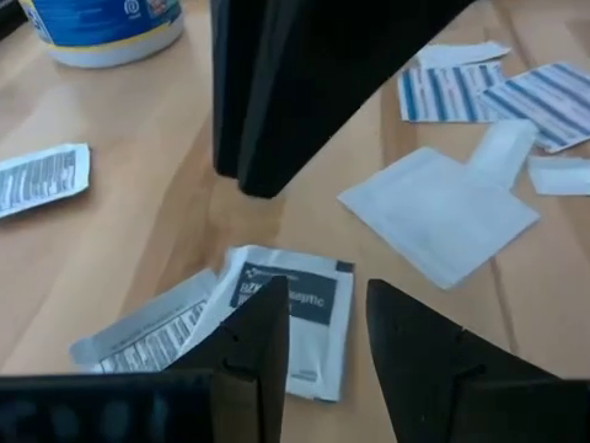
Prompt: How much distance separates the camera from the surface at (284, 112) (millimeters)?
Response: 98 millimeters.

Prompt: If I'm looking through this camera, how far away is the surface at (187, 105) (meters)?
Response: 0.245 meters.

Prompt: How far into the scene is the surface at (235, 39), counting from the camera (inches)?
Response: 4.5 inches.

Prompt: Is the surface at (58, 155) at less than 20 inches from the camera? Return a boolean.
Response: True

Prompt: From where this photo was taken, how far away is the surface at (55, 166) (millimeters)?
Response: 208 millimeters.

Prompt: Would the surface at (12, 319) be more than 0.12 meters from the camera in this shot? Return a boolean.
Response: True

